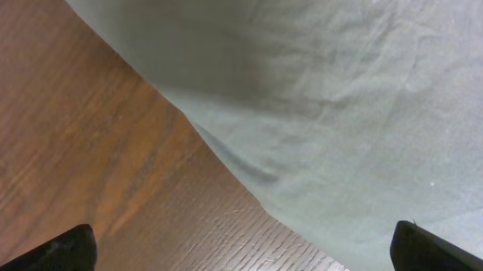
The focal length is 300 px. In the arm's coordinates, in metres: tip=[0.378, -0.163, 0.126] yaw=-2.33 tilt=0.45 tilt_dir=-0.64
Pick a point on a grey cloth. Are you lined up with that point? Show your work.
Grey cloth: pixel (349, 80)
Where the gripper would land: (250, 193)
Gap right in the image ≈ 0.061 m
Gap up in the image ≈ 0.073 m
Image right, in the arm's axes = (cos(yaw), sin(yaw)) = (cos(-2.33), sin(-2.33)) = (-0.688, -0.725)
Image up, in the arm's axes = (-sin(yaw), cos(yaw)) = (0.725, -0.688)
Move = gap right × image right + gap up × image up = 0.061 × (-0.688, -0.725) + 0.073 × (0.725, -0.688) = (0.011, -0.094) m
Goal = tip + move = (0.378, -0.163) + (0.011, -0.094) = (0.389, -0.257) m
Length of the move = √(0.011² + (-0.094)²) = 0.095 m
Lined up (within 0.02 m)? 0.095 ≥ 0.02, so no
